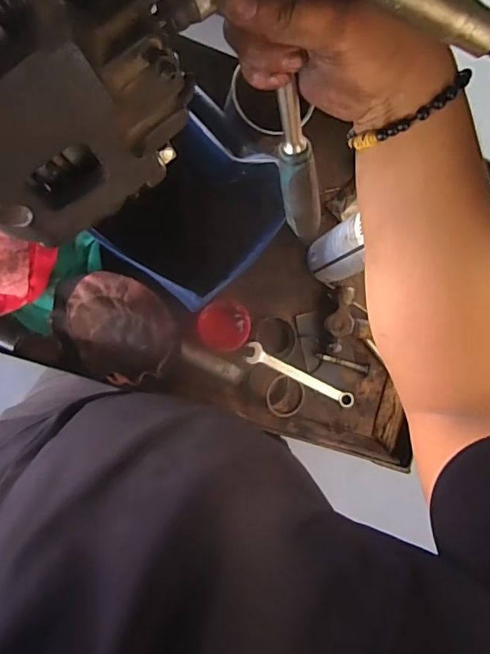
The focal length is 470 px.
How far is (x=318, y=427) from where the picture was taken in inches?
26.04

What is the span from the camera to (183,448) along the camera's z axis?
37.5 centimetres

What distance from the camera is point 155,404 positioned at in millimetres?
463

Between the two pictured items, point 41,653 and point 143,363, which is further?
point 143,363

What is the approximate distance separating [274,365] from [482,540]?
0.384 metres

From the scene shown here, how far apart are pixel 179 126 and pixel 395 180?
13.5 centimetres

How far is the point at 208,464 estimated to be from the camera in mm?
355

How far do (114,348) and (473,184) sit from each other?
437 millimetres

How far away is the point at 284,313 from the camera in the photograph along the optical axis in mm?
657

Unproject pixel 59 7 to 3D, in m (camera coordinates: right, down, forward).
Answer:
(-0.067, -0.115, 0.165)

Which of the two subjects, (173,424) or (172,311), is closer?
(173,424)

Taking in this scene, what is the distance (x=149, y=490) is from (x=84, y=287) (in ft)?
0.976

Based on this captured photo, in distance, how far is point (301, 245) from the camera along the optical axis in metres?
0.668

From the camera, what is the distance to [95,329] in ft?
1.875

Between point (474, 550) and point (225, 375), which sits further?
point (225, 375)

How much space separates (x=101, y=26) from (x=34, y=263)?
0.397m

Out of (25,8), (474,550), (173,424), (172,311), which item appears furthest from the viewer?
(172,311)

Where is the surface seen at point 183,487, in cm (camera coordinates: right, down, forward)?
(-4.3, 11.2, 32.7)

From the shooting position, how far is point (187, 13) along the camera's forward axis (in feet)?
0.743

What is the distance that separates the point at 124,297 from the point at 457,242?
382mm

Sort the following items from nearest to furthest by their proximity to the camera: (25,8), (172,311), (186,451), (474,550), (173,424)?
(25,8) → (474,550) → (186,451) → (173,424) → (172,311)

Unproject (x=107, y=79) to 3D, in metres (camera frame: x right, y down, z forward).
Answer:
(-0.056, -0.101, 0.190)

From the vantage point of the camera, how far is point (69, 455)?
0.402 m
